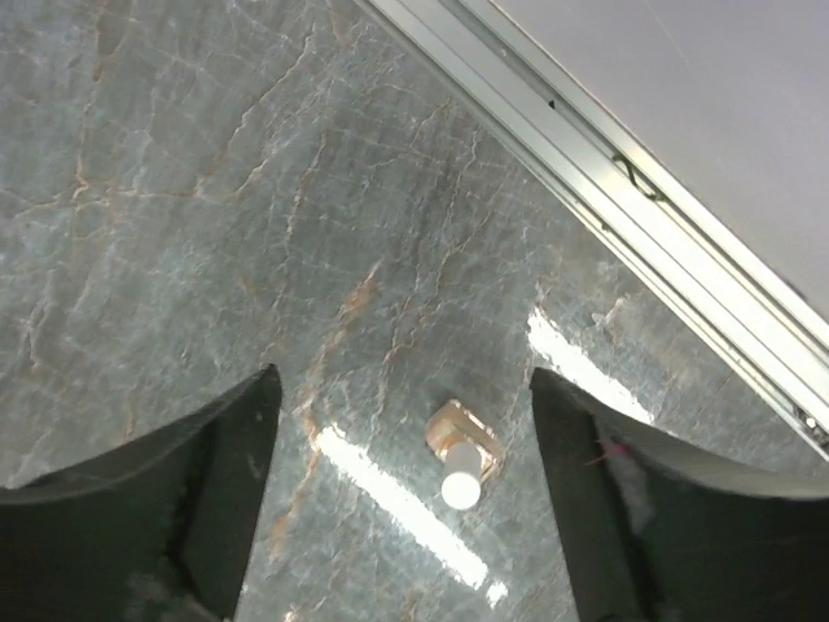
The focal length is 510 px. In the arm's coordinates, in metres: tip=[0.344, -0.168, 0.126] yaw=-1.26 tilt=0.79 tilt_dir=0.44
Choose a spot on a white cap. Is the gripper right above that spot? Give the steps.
White cap: pixel (461, 482)
Spot straight below the gripper: (436, 333)
Error right in the image ~ 0.015 m
Error up in the image ~ -0.050 m
Image right, in the arm's axes = (cos(yaw), sin(yaw)) = (cos(-1.26), sin(-1.26)) = (0.306, -0.952)
Image up, in the arm's axes = (-sin(yaw), cos(yaw)) = (0.952, 0.306)
Move = error right * image right + error up * image up = 0.015 * (0.306, -0.952) + (-0.050) * (0.952, 0.306) = (-0.043, -0.030) m
Target = tip + move = (0.344, -0.168) + (-0.043, -0.030) = (0.301, -0.198) m
Distance to move = sqrt((-0.043)**2 + (-0.030)**2) = 0.052 m
Lined up (within 0.02 m)? 0.052 >= 0.02, so no
